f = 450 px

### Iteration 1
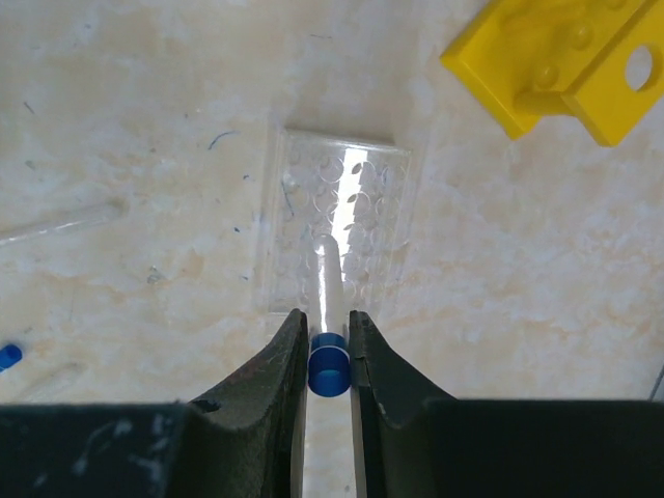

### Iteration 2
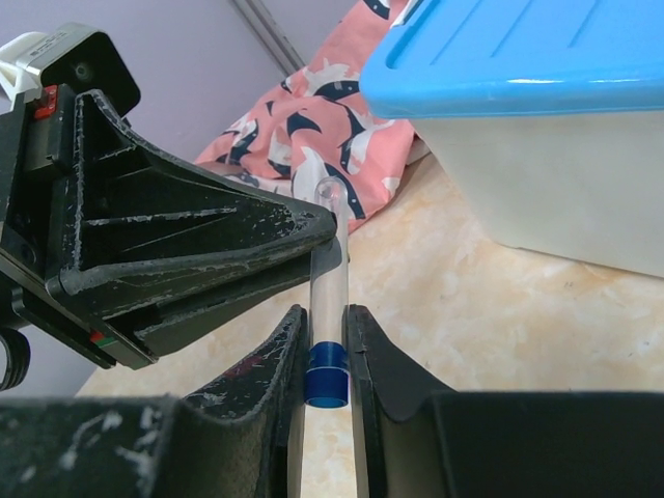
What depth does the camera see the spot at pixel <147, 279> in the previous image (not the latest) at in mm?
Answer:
Approx. 297 millimeters
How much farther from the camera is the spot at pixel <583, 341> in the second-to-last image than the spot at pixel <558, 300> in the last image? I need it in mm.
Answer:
58 millimeters
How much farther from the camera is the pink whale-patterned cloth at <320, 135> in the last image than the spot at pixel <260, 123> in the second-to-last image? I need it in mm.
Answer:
260 millimeters
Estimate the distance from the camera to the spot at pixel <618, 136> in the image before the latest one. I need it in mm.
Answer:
Approx. 222 millimeters
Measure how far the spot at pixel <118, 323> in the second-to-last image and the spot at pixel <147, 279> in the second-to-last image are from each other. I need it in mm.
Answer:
Approx. 37 millimeters
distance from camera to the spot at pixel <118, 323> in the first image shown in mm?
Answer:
Approx. 303 millimeters
